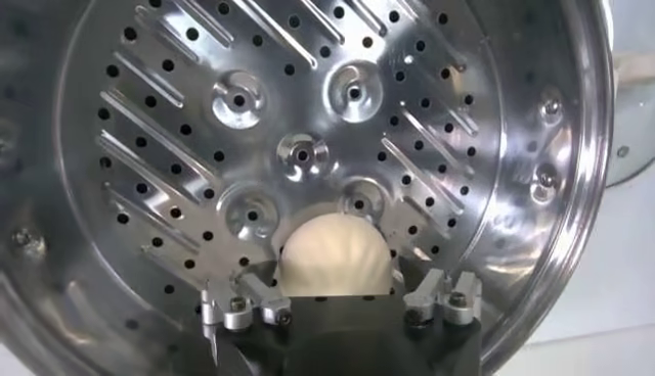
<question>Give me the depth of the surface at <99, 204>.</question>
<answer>19.8 cm</answer>
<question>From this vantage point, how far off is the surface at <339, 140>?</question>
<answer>22.2 cm</answer>
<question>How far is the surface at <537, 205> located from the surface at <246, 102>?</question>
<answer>19.3 cm</answer>
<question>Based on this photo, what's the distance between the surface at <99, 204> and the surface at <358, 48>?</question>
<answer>18.3 cm</answer>
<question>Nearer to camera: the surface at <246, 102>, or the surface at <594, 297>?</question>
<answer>the surface at <246, 102></answer>
